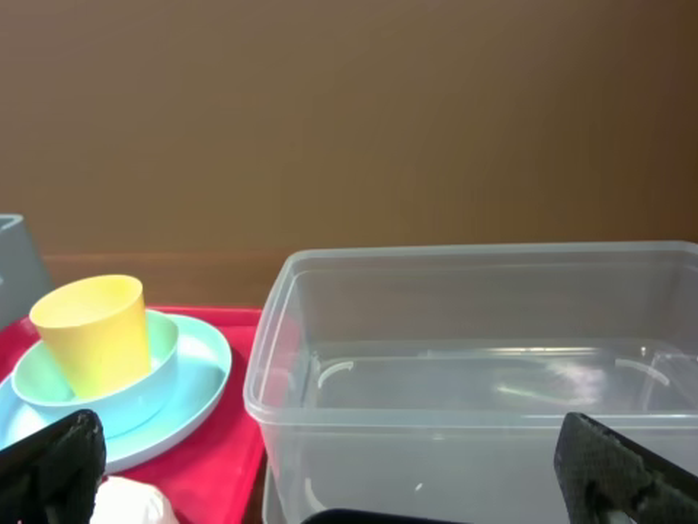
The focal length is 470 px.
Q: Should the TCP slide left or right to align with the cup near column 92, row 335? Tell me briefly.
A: Left, judging by the image.
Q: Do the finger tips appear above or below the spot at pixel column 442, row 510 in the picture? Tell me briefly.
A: The finger tips appear above the spot at pixel column 442, row 510 in the picture.
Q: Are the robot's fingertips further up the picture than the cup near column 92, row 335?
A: No.
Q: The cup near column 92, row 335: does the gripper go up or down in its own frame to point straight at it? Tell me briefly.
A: Go down.
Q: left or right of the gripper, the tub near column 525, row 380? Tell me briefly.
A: From what I can see, right.
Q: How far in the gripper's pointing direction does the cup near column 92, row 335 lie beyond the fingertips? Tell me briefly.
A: Close to 19.8 cm.
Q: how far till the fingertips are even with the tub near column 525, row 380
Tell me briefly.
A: The tub near column 525, row 380 is 22.9 cm ahead.
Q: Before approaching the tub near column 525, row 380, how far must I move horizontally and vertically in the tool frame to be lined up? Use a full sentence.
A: It's 15.3 cm right and 17.0 cm down in the gripper's frame.
